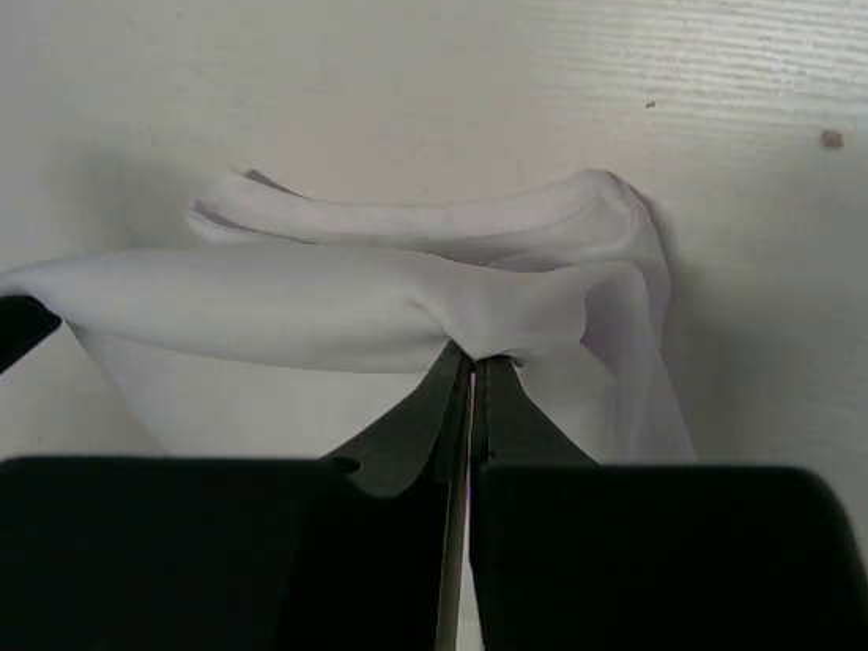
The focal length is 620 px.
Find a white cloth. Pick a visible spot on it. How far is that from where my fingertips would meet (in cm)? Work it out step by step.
Where the fingertips would meet: pixel (478, 351), depth ≈ 14.9 cm
White cloth: pixel (263, 344), depth ≈ 19.2 cm
Forward = object depth - fingertip depth = 19.2 - 14.9 = 4.3 cm
Right of the fingertips ≈ -6.9 cm
Down from the fingertips ≈ 0.3 cm
Straight-line distance = √(forward² + right² + down²) = √(4.3² + (-6.9)² + 0.3²) = 8.1 cm
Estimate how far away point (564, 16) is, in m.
0.21
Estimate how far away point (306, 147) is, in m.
0.27
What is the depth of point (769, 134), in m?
0.19
